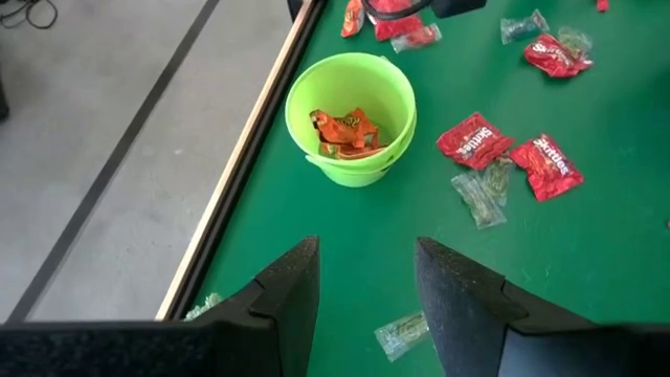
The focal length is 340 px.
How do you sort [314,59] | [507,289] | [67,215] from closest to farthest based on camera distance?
[507,289] → [314,59] → [67,215]

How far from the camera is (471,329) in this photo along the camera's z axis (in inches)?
2.79

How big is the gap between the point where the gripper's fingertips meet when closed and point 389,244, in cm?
33.7

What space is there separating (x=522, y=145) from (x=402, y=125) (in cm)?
16.9

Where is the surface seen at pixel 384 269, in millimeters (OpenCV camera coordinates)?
(59, 98, 428)

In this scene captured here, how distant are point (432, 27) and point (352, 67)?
21.7 cm

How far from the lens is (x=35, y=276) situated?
4.682ft

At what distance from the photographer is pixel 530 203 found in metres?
0.434

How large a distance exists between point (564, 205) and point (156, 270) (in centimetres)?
141.3

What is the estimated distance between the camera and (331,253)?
1.455 feet

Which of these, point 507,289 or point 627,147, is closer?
point 507,289

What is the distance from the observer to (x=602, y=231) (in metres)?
0.411

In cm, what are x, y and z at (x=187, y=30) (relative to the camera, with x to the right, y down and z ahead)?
(-81.5, -87.5, 183.0)

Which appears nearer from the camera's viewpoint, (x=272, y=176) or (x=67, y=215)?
(x=272, y=176)

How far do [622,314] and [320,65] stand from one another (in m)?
0.449

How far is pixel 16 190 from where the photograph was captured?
159.8 cm

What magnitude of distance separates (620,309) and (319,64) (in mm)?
446

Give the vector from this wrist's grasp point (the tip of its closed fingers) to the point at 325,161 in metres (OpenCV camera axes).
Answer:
(-0.024, -0.051, 0.251)

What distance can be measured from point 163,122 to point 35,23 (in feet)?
4.037

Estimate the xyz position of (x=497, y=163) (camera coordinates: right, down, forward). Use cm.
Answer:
(21.3, -3.8, 45.1)

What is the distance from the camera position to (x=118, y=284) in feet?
4.469

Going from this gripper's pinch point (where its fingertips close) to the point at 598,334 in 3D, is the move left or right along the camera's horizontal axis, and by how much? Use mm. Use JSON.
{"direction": "right", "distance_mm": 22}

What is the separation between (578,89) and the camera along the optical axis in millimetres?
482

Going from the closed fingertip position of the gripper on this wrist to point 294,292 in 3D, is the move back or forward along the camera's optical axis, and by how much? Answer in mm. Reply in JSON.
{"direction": "back", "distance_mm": 41}

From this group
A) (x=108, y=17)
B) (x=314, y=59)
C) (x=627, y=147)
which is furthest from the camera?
(x=108, y=17)

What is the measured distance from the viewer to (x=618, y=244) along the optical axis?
15.91 inches

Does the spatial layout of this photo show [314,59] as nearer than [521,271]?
No
